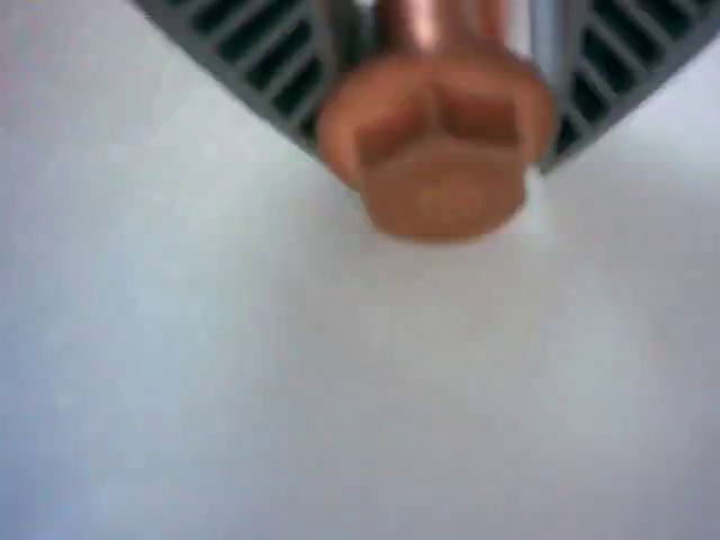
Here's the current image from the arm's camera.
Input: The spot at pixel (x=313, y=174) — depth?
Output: roughly 12 centimetres
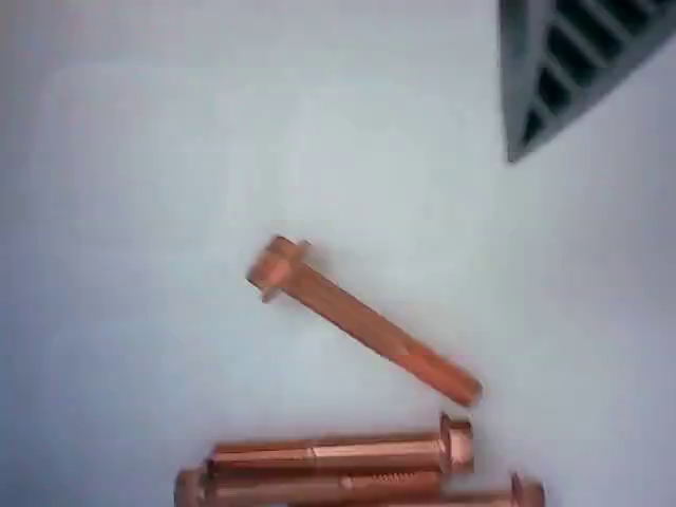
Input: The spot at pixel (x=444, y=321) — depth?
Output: roughly 27 centimetres
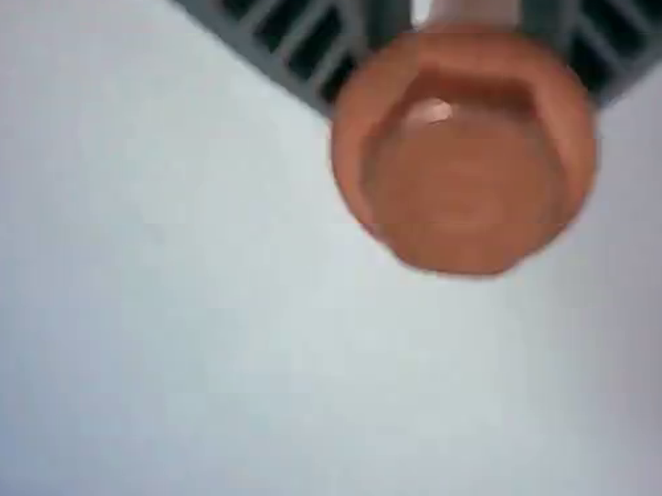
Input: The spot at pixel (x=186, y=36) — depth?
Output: roughly 17 centimetres
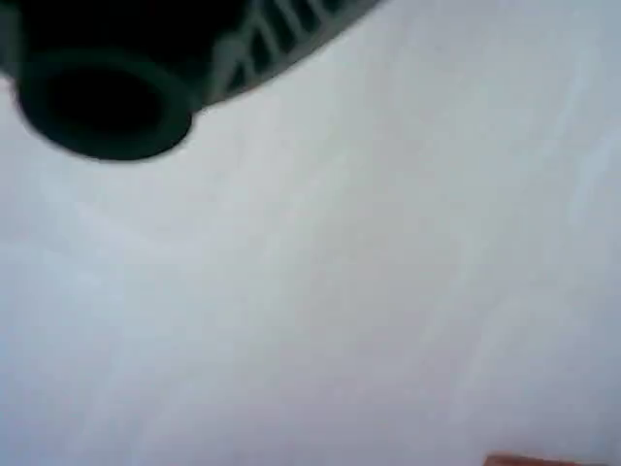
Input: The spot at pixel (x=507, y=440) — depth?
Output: roughly 29 centimetres
